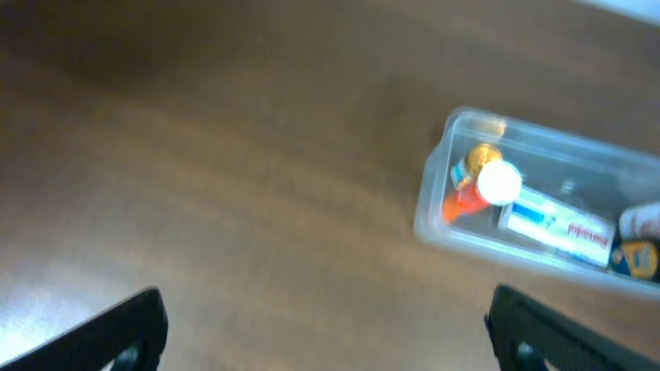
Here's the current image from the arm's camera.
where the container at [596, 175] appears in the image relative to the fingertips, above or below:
above
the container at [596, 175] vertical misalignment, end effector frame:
down: 3.3 inches
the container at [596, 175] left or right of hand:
right
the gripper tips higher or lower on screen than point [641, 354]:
higher
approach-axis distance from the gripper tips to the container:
10.9 inches
